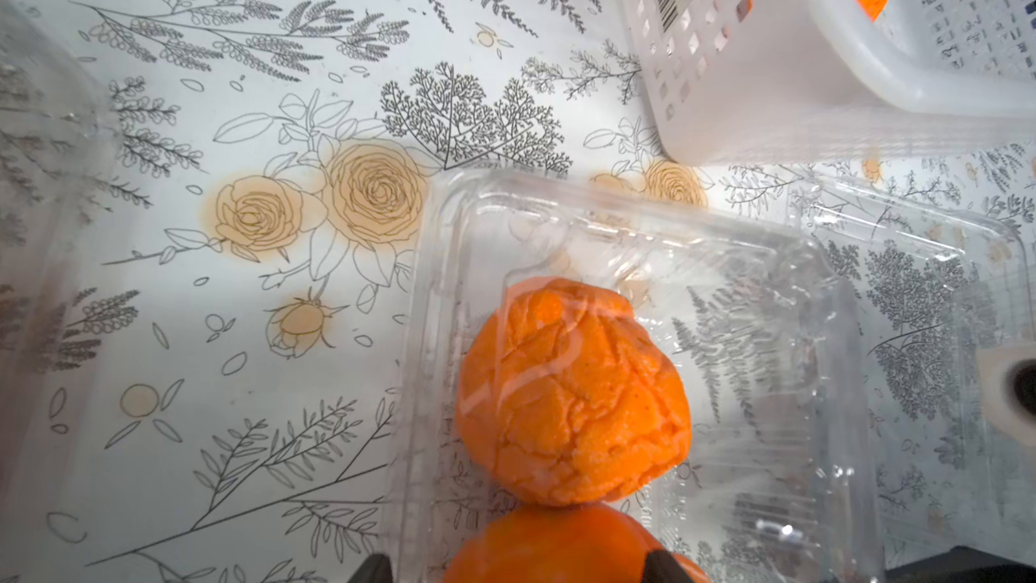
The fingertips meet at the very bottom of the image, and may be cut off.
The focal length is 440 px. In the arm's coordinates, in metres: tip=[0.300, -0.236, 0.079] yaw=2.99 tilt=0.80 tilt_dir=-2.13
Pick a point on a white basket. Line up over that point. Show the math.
White basket: pixel (793, 71)
Going straight down, the gripper lands at: (444, 524)
Offset right in the image: about 0.085 m
Offset up in the image: about 0.130 m
Image right, in the arm's axes = (cos(yaw), sin(yaw)) = (cos(2.99), sin(2.99)) = (-0.989, 0.151)
Image up, in the arm's axes = (-sin(yaw), cos(yaw)) = (-0.151, -0.989)
Move = offset right * image right + offset up * image up = 0.085 * (-0.989, 0.151) + 0.130 * (-0.151, -0.989) = (-0.104, -0.116) m
Target = tip + move = (0.300, -0.236) + (-0.104, -0.116) = (0.196, -0.352) m
Distance to move = sqrt((-0.104)^2 + (-0.116)^2) = 0.156 m
Already lined up (within 0.02 m)? 0.156 >= 0.02, so no
